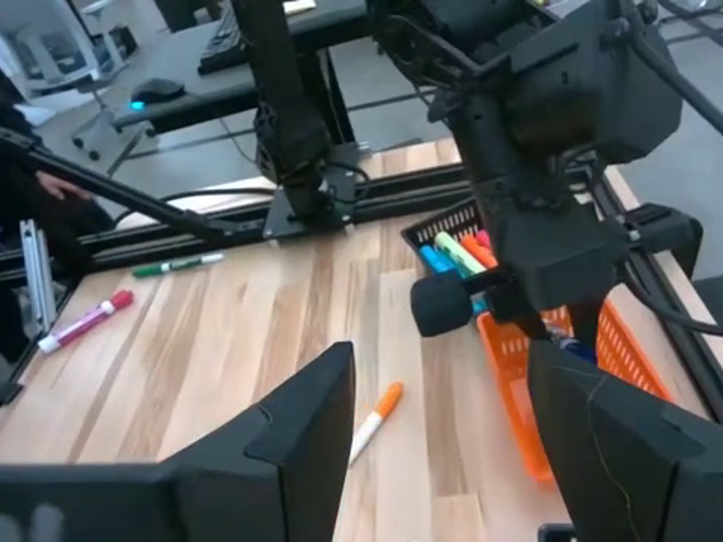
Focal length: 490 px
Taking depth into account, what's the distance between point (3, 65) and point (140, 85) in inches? 107.7 inches
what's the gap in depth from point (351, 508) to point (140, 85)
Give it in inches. 25.9 inches
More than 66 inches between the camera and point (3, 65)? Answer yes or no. yes
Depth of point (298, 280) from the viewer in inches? 24.2 inches
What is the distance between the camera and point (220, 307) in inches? 24.2 inches
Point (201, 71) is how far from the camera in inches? 42.9 inches
